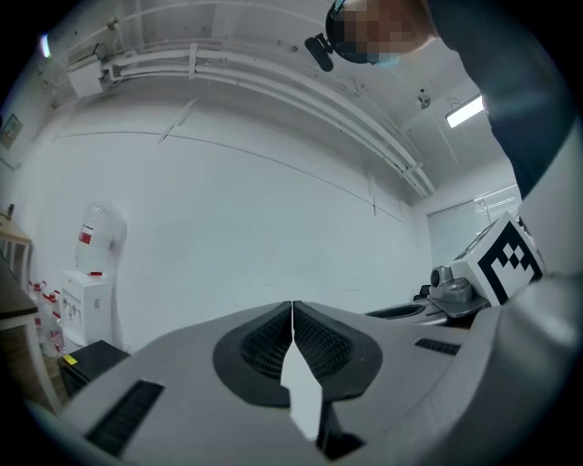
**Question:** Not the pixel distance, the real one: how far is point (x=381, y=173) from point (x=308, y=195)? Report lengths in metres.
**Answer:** around 1.529 m

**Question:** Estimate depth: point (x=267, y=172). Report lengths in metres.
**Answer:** around 1.087 m

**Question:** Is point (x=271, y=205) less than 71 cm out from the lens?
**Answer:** no

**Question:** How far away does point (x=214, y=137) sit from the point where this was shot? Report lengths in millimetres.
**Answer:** around 960 mm

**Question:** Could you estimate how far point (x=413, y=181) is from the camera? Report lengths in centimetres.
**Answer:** around 171.9 cm

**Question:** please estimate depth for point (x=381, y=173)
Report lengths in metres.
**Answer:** around 1.832 m

